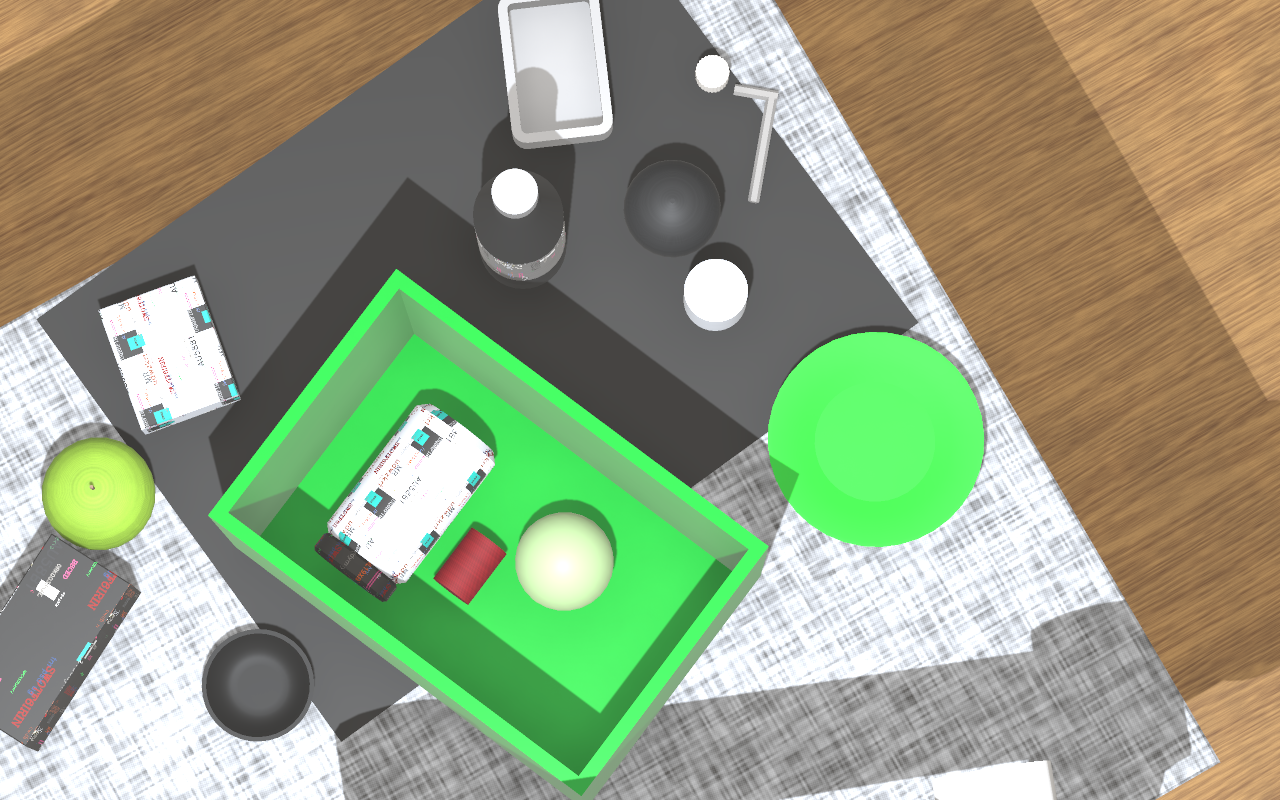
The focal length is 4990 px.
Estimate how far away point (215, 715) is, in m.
3.389
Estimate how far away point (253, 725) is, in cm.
340.1
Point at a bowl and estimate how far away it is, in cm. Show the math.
Position in the image: (257, 685)
Edges: (258, 629), (258, 741)
Size in the image = 741 − 629 = 112 px
Real size ≈ 7.6 cm
Depth = focal length × real size ÷ size in the image = 4990 × 7.6 ÷ 112 = 338.6 cm
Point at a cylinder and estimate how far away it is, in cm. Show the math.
Position in the image: (469, 566)
Edges: (450, 592), (489, 540)
Size in the image = √((489 − 450)² + (592 − 540)²) = 65 px
Real size ≈ 4.4 cm
Depth = focal length × real size ÷ size in the image = 4990 × 4.4 ÷ 65 = 337.8 cm
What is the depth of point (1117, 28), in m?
4.327
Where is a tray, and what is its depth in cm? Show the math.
Position in the image: (555, 72)
Edges: (505, 75), (605, 64)
Size in the image = √((605 − 505)² + (75 − 64)²) = 101 px
Real size ≈ 7.0 cm
Depth = focal length × real size ÷ size in the image = 4990 × 7.0 ÷ 101 = 345.8 cm
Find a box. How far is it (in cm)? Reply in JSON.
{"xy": [55, 636], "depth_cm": 334.9}
